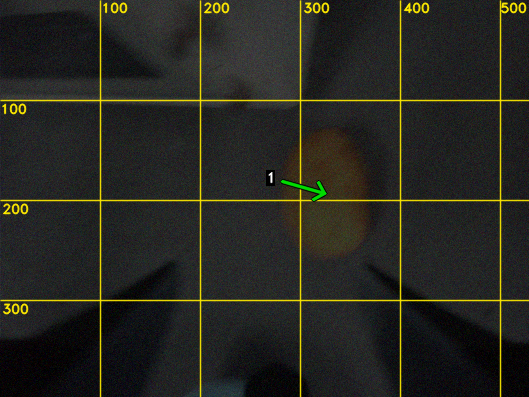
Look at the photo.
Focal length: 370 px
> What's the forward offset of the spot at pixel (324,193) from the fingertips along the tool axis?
Estimated 12.8cm.
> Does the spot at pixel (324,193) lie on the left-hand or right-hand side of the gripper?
Pretty sure it's right.
